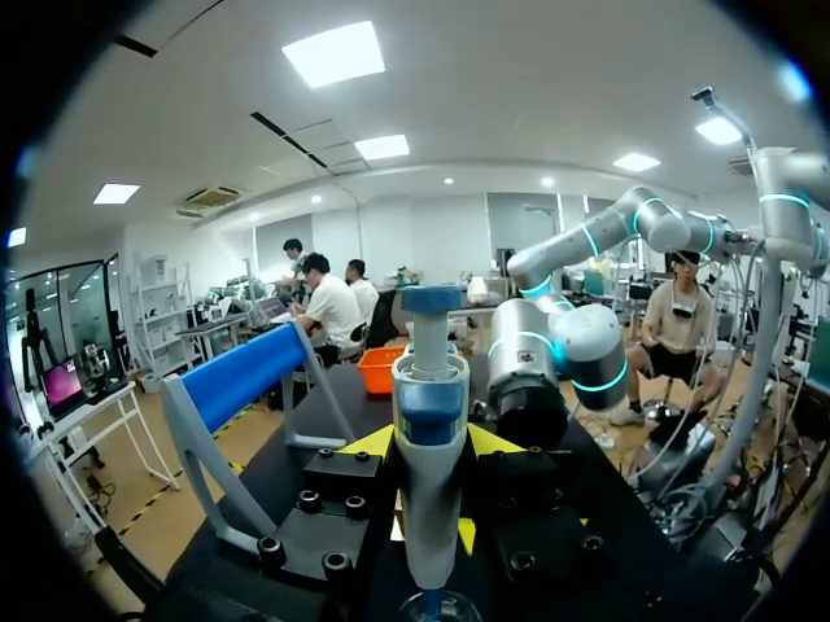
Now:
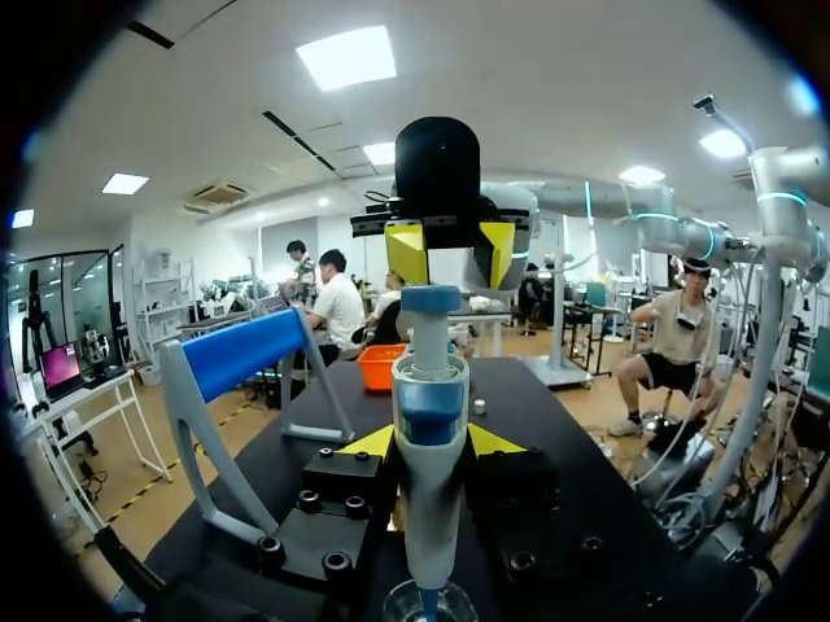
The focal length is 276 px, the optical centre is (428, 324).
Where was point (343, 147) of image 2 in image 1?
[333, 143]
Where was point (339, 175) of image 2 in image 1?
[331, 172]
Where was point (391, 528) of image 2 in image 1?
[395, 537]
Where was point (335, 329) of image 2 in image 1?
[333, 330]
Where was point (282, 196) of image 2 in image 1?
[274, 195]
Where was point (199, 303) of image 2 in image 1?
[196, 307]
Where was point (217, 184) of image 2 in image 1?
[208, 187]
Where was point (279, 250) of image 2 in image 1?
[275, 249]
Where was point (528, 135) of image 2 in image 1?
[521, 125]
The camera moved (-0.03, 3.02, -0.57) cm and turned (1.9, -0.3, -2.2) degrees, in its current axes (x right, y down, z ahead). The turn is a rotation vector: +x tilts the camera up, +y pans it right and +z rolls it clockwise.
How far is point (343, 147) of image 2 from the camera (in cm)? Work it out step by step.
Same point in image 1: (333, 143)
Lens distortion: too large to triangulate
Depth ≈ 258.1 cm
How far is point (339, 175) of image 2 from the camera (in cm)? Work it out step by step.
Same point in image 1: (331, 172)
Lens distortion: too large to triangulate
Depth ≈ 349.6 cm
